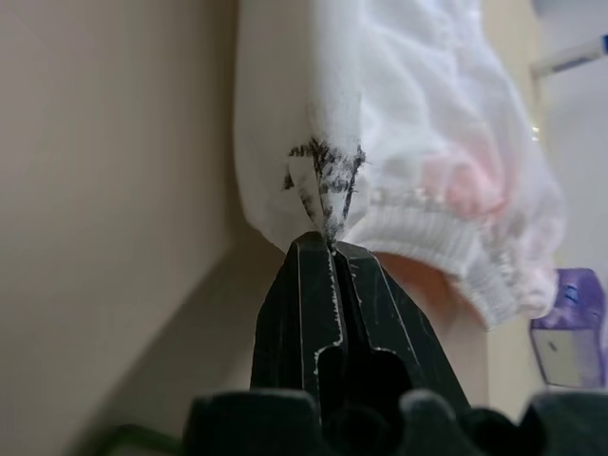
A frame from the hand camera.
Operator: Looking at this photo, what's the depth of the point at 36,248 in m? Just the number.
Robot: 0.075
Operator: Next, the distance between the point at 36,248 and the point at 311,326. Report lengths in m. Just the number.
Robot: 0.058
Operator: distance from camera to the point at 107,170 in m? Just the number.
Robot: 0.089
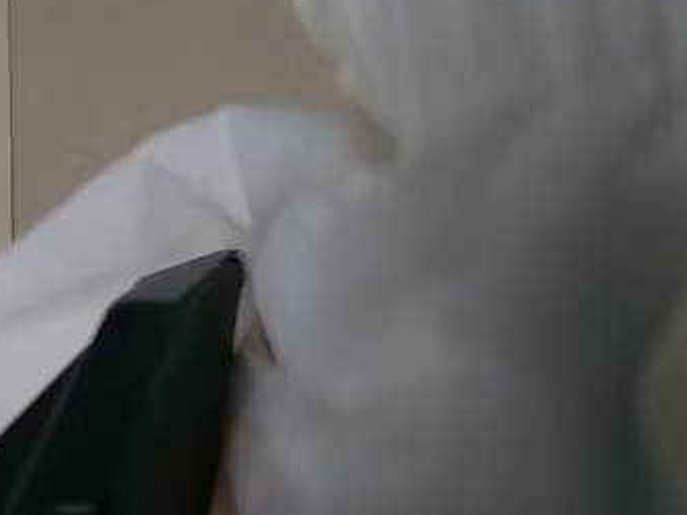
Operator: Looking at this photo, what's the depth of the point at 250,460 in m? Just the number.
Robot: 0.082
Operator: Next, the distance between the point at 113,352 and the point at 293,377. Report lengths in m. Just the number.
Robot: 0.019
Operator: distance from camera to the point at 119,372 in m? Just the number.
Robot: 0.071
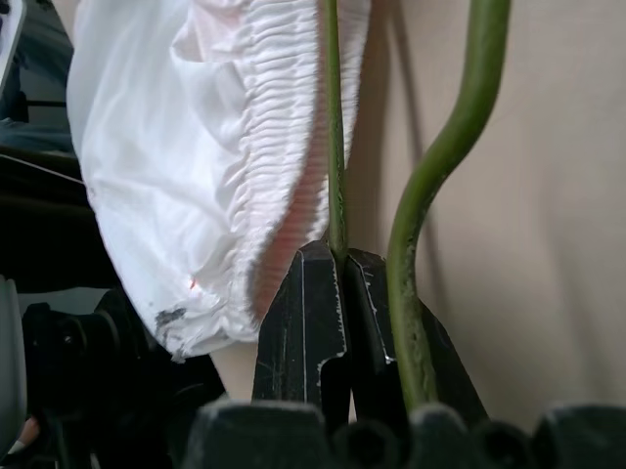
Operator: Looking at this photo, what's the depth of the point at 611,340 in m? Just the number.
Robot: 0.084
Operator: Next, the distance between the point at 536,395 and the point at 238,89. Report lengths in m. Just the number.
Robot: 0.130
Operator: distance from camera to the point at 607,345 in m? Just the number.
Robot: 0.084
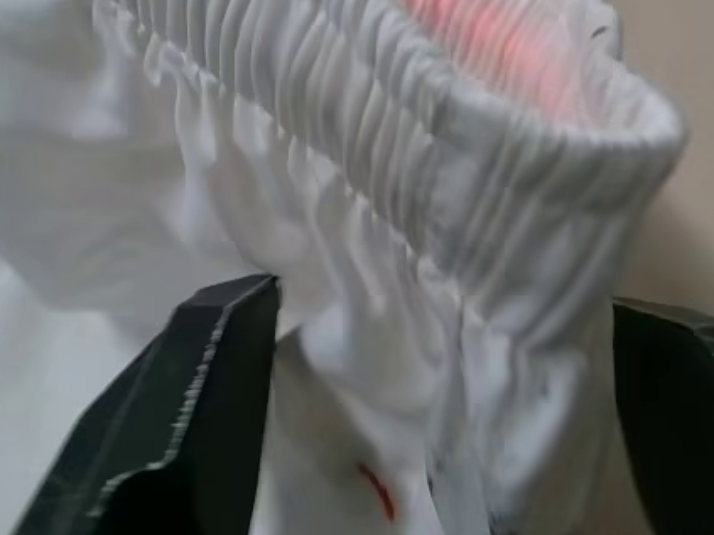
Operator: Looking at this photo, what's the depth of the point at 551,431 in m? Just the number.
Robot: 0.070
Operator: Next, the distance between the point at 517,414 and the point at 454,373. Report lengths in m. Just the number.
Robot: 0.008
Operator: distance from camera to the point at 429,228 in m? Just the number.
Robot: 0.071
